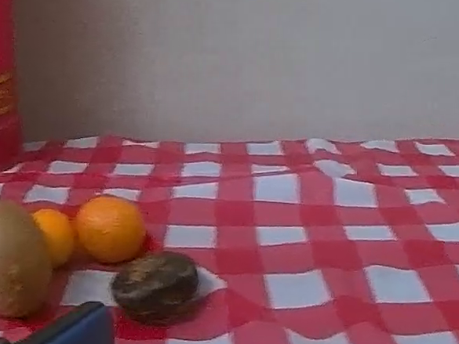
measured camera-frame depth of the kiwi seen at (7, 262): 24 centimeters
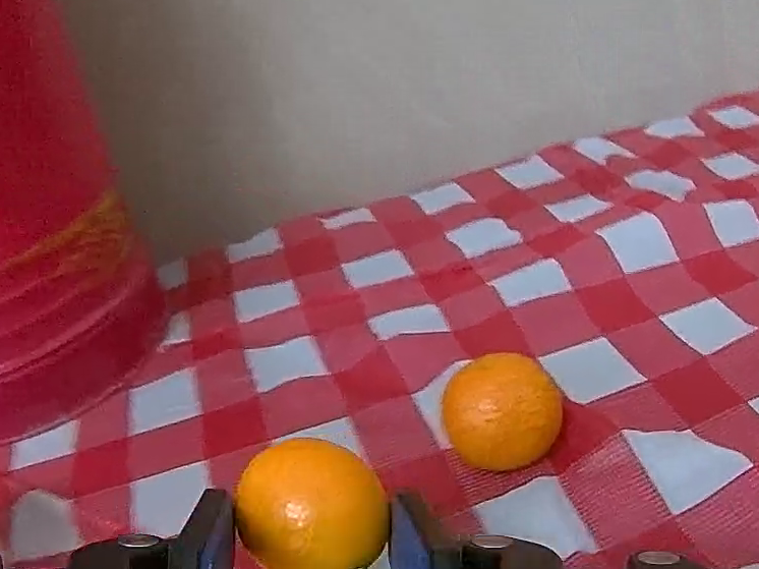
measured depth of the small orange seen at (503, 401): 23 centimeters
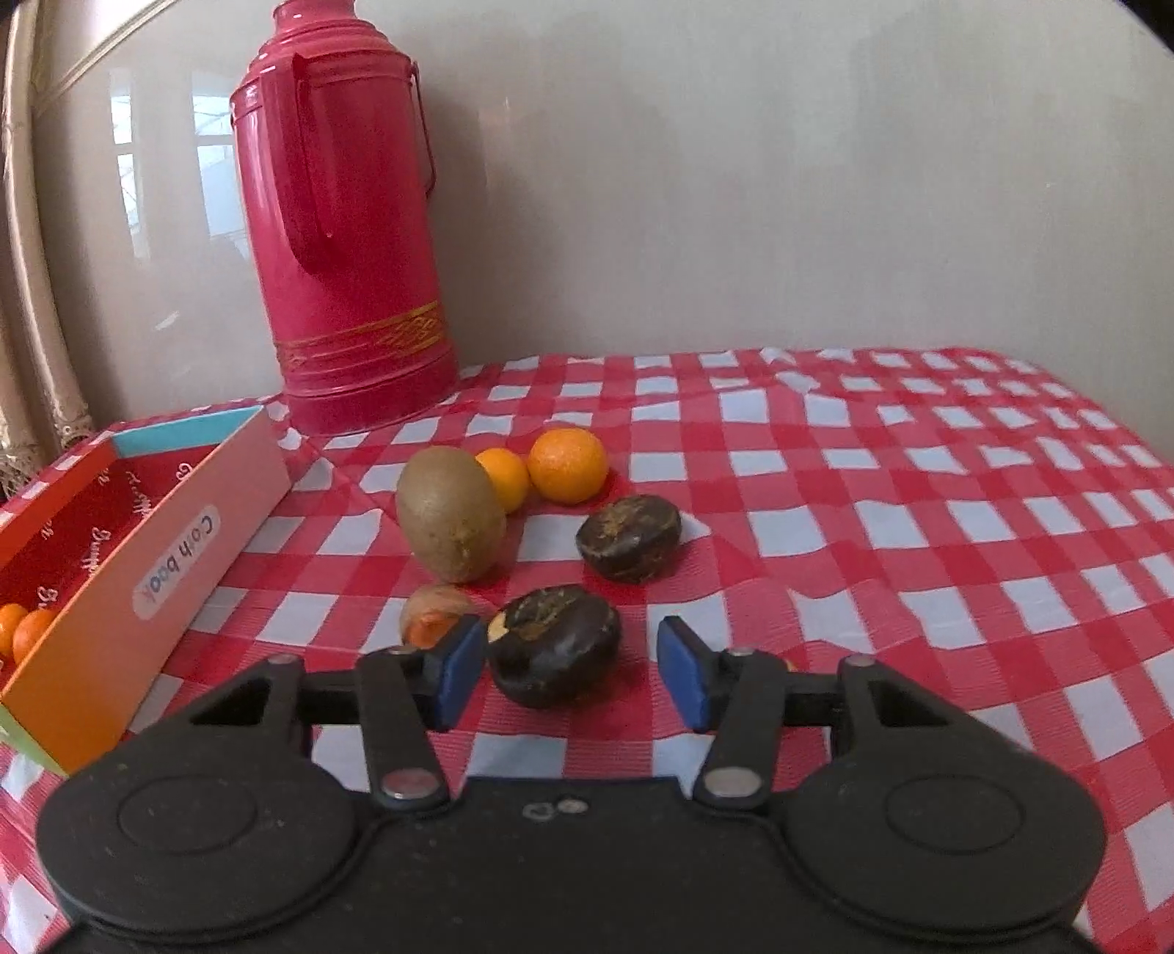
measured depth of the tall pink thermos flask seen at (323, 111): 26 centimeters
